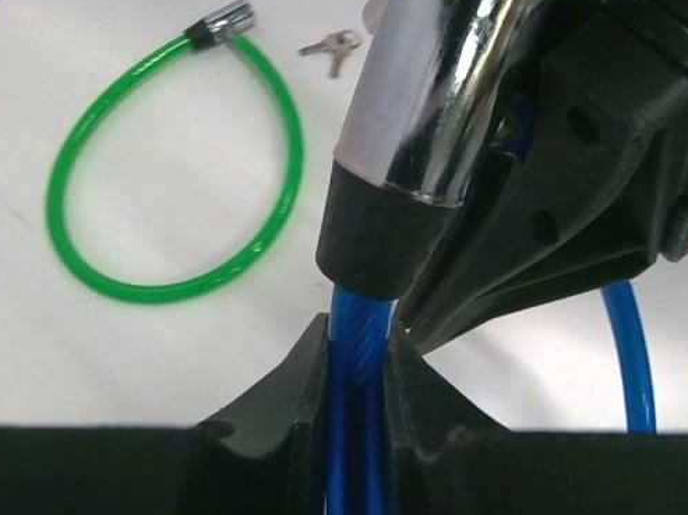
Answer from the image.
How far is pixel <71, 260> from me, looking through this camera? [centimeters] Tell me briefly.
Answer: Pixel <71, 260> lies at roughly 37.4cm from the camera.
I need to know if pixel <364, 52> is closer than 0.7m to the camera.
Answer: yes
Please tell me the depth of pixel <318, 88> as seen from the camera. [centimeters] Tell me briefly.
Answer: The estimated depth of pixel <318, 88> from the camera is 43.2cm.
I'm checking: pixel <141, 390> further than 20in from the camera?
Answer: no
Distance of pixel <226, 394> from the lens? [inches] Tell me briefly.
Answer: Measured from the camera, pixel <226, 394> is 13.4in away.
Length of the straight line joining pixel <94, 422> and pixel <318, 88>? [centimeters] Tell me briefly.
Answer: The Euclidean distance from pixel <94, 422> to pixel <318, 88> measures 28.7cm.
